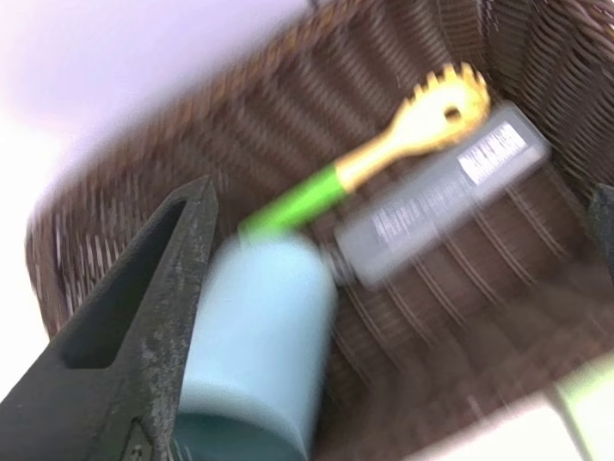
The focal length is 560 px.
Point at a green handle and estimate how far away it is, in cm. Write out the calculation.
Position in the image: (395, 146)
Endpoints: (293, 228), (482, 77)
Size in the image = sqrt((482 - 293)**2 + (228 - 77)**2) = 242 px
True size ~ 14.4 cm
Depth = focal length * true size / size in the image = 560 * 14.4 / 242 = 33.3 cm
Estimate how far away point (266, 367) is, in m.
0.235
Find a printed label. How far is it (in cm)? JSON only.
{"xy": [494, 153], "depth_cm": 30.2}
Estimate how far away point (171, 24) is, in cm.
25.0
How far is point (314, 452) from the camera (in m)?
0.247
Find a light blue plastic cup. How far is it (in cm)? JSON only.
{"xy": [256, 361], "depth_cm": 23.5}
